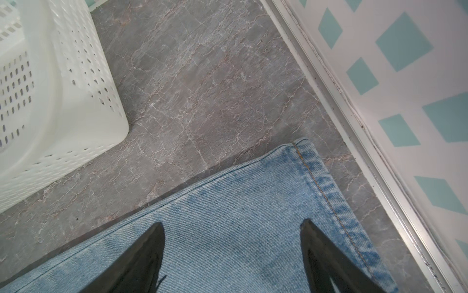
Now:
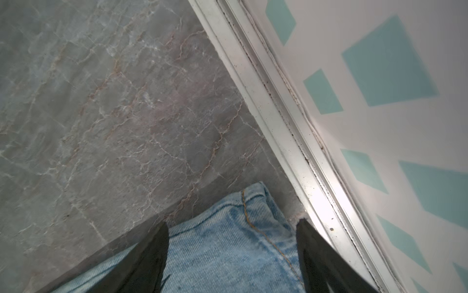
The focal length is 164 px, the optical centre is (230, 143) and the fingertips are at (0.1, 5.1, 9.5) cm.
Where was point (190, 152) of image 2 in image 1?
[267, 108]
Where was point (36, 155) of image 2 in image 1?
[172, 106]
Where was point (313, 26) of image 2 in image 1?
[355, 30]
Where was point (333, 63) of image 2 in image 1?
[370, 49]
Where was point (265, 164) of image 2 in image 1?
[320, 119]
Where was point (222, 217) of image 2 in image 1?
[279, 153]
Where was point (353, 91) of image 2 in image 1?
[385, 66]
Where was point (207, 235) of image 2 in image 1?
[268, 166]
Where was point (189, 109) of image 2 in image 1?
[268, 81]
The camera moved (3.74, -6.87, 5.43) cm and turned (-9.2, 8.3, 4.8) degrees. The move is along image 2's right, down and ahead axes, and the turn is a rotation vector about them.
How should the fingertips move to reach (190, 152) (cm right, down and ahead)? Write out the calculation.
Same point in image 1: (267, 108)
Lens distortion: small
Corrected for the turn = (267, 108) rotated by (9.2, -8.3, -4.8) degrees = (240, 78)
Shift in y = 78 - 152 = -74 px
Pixels from centre = 78 - 143 = -65 px
Depth = (focal length × move down - pixels from centre × move ahead) / shift = (164 × (-6.87) - (-65) × 5.43) / (-74) = (-1126.68 - (-352.95)) / (-74) = -773.73 / (-74) = 10.5 cm
Right of the camera = (x - centre x) × depth / focal length = (190 - 230) × 10.5 / 164 = -2.6 cm
Down from the camera = (y - centre y) × depth / focal length = (152 - 143) × 10.5 / 164 = 0.6 cm
From the fingertips = (right, down, depth) - fingertips = (-2.6, 0.6, 10.5) - (0.1, 5.1, 9.5) = (-2.7, -4.5, 1.0) cm
Between the fingers? no
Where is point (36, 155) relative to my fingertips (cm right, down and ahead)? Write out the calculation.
Same point in image 1: (172, 106)
Lens distortion: small
Corrected for the turn = (172, 106) rotated by (9.2, -8.3, -4.8) degrees = (135, 80)
Shift in x = 135 - 36 = 99 px
Pixels from centre = 135 - 230 = -95 px
Depth = (focal length × move right - pixels from centre × move ahead) / shift = (164 × 3.74 - (-95) × 5.43) / 99 = (613.36 - (-515.85)) / 99 = 1129.21 / 99 = 11.4 cm
Right of the camera = (x - centre x) × depth / focal length = (36 - 230) × 11.4 / 164 = -13.5 cm
Down from the camera = (y - centre y) × depth / focal length = (155 - 143) × 11.4 / 164 = 0.8 cm
From the fingertips = (right, down, depth) - fingertips = (-13.5, 0.8, 11.4) - (0.1, 5.1, 9.5) = (-13.6, -4.3, 1.9) cm
Between the fingers? no
